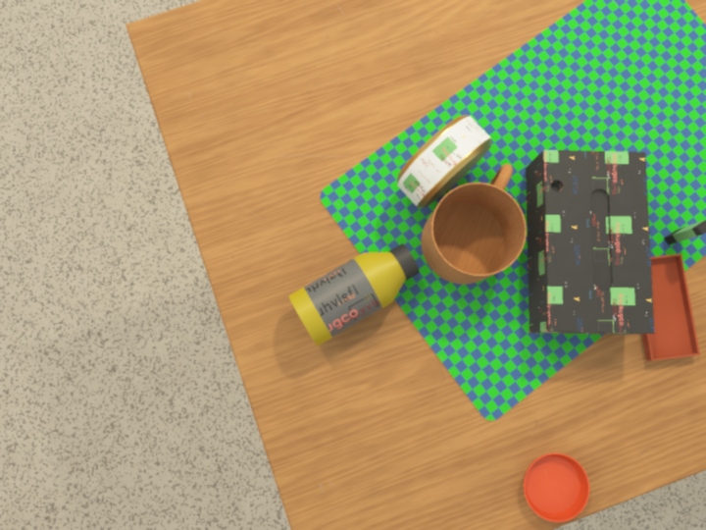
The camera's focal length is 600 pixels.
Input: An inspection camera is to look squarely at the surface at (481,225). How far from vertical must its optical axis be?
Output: ~0°
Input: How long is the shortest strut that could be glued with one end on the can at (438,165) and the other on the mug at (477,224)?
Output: ~0.7 cm
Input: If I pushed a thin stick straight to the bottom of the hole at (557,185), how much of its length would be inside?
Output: ~0.7 cm
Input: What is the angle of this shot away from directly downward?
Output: ~8°
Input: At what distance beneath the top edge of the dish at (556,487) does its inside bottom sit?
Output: ~1.0 cm
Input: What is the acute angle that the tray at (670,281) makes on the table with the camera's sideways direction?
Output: ~84°
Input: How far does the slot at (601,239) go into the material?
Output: ~0.3 cm
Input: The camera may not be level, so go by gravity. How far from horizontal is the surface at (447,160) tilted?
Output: ~14°
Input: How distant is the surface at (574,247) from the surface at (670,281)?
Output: ~12.1 cm
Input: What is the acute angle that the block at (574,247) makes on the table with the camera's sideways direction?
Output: ~89°
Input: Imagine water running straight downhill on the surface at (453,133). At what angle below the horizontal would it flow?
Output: ~11°
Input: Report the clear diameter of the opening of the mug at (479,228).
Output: ~7.5 cm
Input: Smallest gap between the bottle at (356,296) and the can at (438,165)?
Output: ~3.4 cm
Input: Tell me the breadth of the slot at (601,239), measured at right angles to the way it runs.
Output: ~1.6 cm
